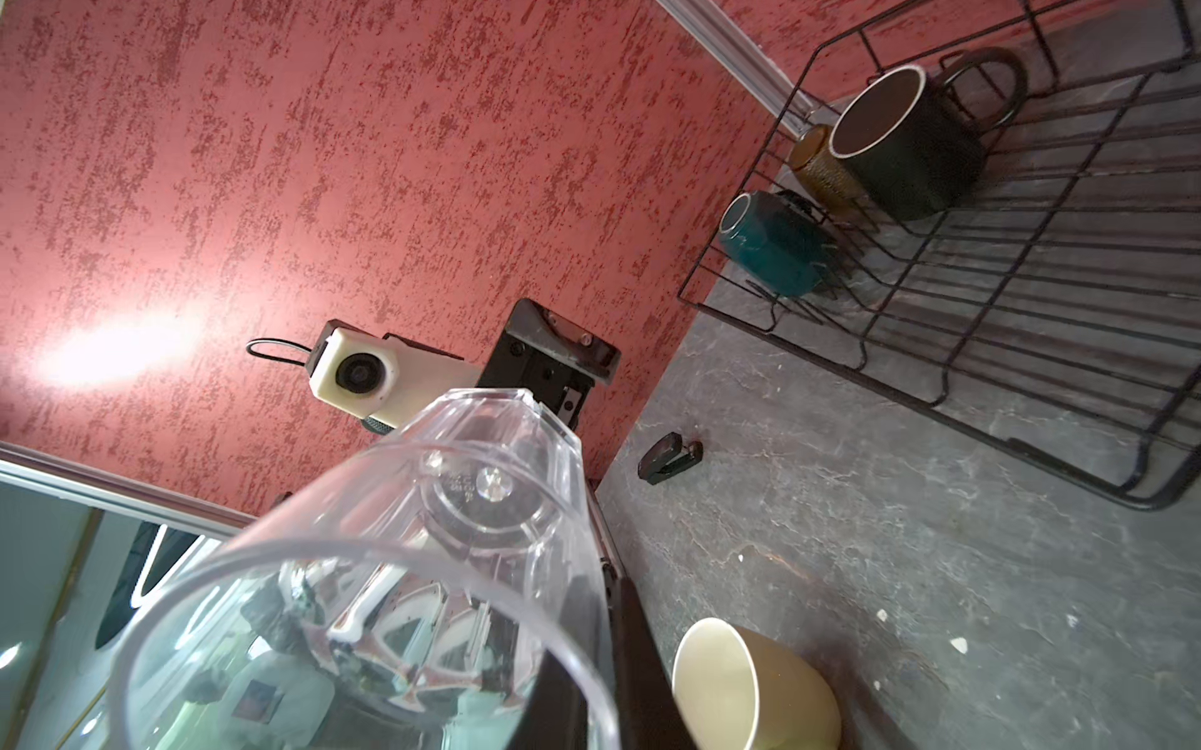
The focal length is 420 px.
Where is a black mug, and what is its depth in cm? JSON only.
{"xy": [902, 142], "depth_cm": 34.5}
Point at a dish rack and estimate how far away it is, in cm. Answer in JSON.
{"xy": [1011, 314], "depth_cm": 32.6}
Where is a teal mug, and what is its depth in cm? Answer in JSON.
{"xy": [773, 240], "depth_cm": 45.0}
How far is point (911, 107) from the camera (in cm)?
33.3
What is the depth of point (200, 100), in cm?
54.7
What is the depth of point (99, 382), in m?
0.609
